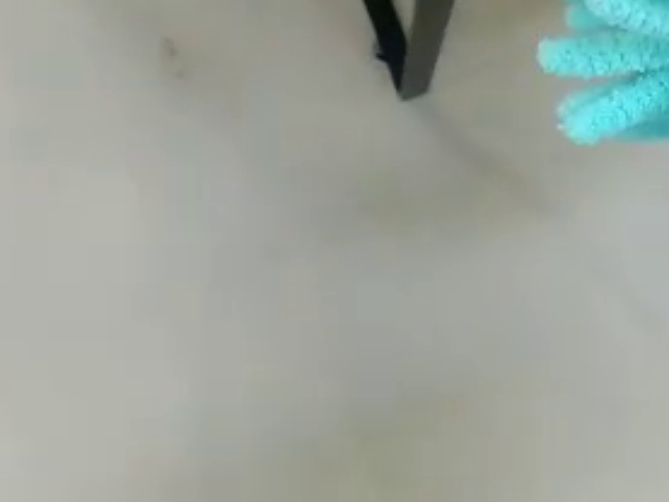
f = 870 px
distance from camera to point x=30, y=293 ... 31.3 cm
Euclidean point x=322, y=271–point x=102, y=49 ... 12.2 cm
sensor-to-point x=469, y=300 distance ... 35.6 cm
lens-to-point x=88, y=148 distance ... 32.2 cm
